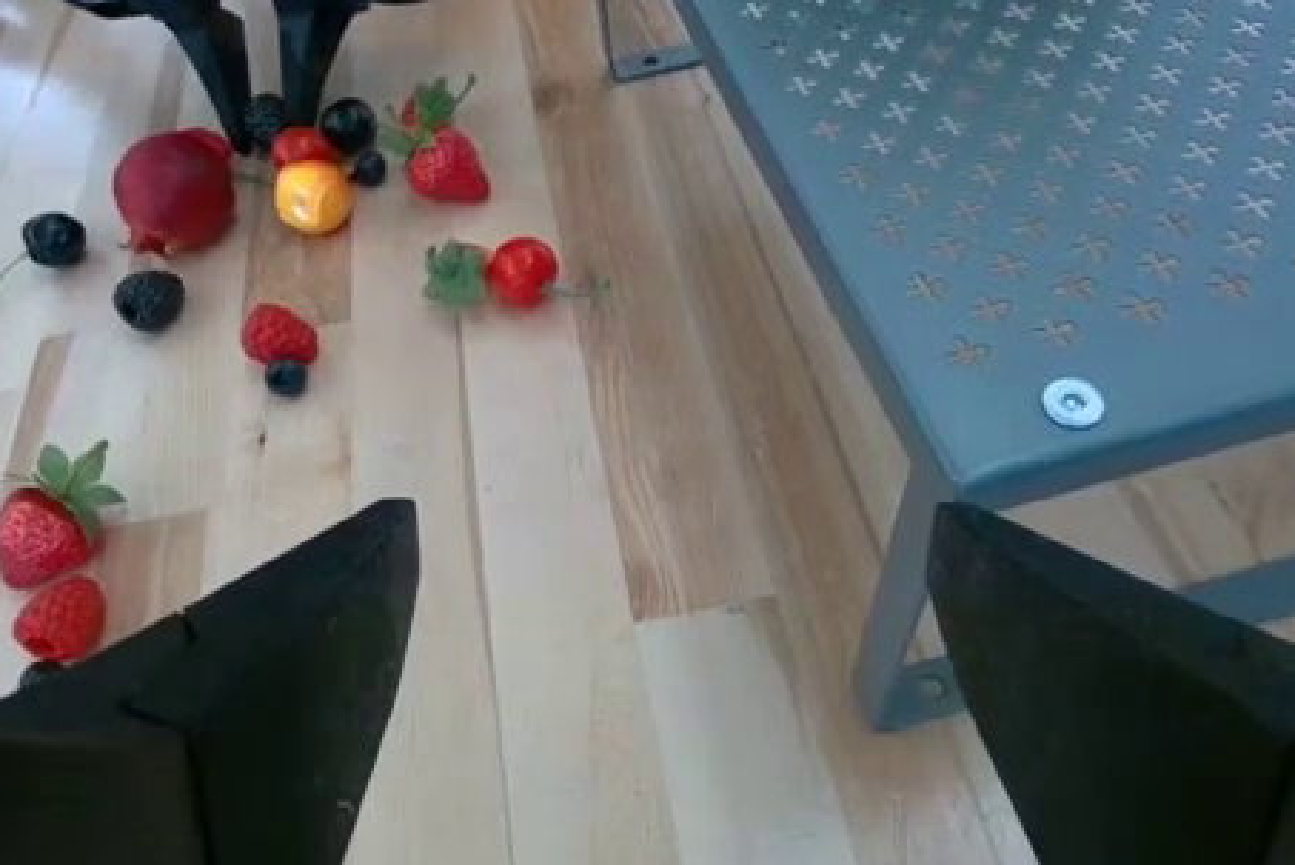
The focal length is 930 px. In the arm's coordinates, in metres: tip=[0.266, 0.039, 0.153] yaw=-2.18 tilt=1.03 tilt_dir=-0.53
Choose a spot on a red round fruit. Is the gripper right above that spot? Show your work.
Red round fruit: at (520, 266)
Where the gripper would land: (721, 849)
Offset right in the image ≈ -0.058 m
Offset up in the image ≈ 0.195 m
Image right, in the arm's axes = (cos(yaw), sin(yaw)) = (cos(-2.18), sin(-2.18)) = (-0.572, -0.820)
Image up, in the arm's axes = (-sin(yaw), cos(yaw)) = (0.820, -0.572)
Move = offset right × image right + offset up × image up = -0.058 × (-0.572, -0.820) + 0.195 × (0.820, -0.572) = (0.193, -0.064) m
Goal = tip + move = (0.266, 0.039) + (0.193, -0.064) = (0.459, -0.025) m
Length of the move = √(0.193² + (-0.064)²) = 0.203 m
Lined up (within 0.02 m)? 0.203 ≥ 0.02, so no
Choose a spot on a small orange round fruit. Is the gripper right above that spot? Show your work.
Small orange round fruit: at (312, 181)
Where the gripper would land: (721, 849)
Offset right in the image ≈ -0.146 m
Offset up in the image ≈ 0.247 m
Image right, in the arm's axes = (cos(yaw), sin(yaw)) = (cos(-2.18), sin(-2.18)) = (-0.572, -0.820)
Image up, in the arm's axes = (-sin(yaw), cos(yaw)) = (0.820, -0.572)
Move = offset right × image right + offset up × image up = -0.146 × (-0.572, -0.820) + 0.247 × (0.820, -0.572) = (0.286, -0.022) m
Goal = tip + move = (0.266, 0.039) + (0.286, -0.022) = (0.552, 0.017) m
Length of the move = √(0.286² + (-0.022)²) = 0.287 m
Lined up (within 0.02 m)? 0.287 ≥ 0.02, so no
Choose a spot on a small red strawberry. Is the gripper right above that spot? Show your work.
Small red strawberry: at (58, 629)
Where the gripper would land: (721, 849)
Offset right in the image ≈ -0.197 m
Offset up in the image ≈ 0.062 m
Image right, in the arm's axes = (cos(yaw), sin(yaw)) = (cos(-2.18), sin(-2.18)) = (-0.572, -0.820)
Image up, in the arm's axes = (-sin(yaw), cos(yaw)) = (0.820, -0.572)
Move = offset right × image right + offset up × image up = -0.197 × (-0.572, -0.820) + 0.062 × (0.820, -0.572) = (0.164, 0.126) m
Goal = tip + move = (0.266, 0.039) + (0.164, 0.126) = (0.430, 0.165) m
Length of the move = √(0.164² + 0.126²) = 0.207 m
Lined up (within 0.02 m)? 0.207 ≥ 0.02, so no
